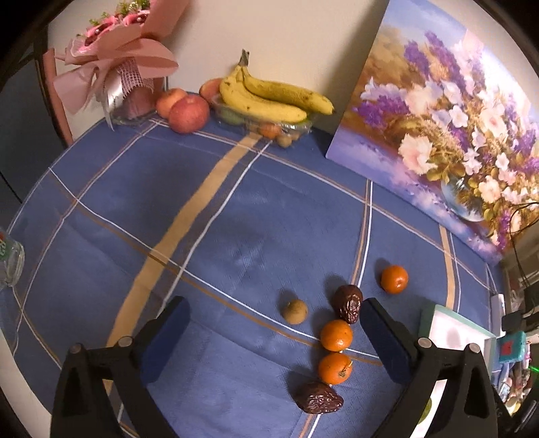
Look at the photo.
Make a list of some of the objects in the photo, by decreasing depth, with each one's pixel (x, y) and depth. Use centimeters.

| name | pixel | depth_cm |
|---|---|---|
| small orange fruit | [270, 131] | 33.0 |
| clear plastic fruit container | [284, 134] | 32.6 |
| red apple | [211, 88] | 31.7 |
| red apple | [164, 103] | 29.8 |
| yellow banana | [233, 91] | 29.1 |
| red apple | [190, 114] | 28.8 |
| yellow banana | [310, 101] | 28.8 |
| small orange fruit | [394, 280] | 22.5 |
| dried red date | [346, 301] | 20.4 |
| small orange fruit | [337, 335] | 18.4 |
| small orange fruit | [335, 368] | 16.5 |
| dried red date | [316, 398] | 14.6 |

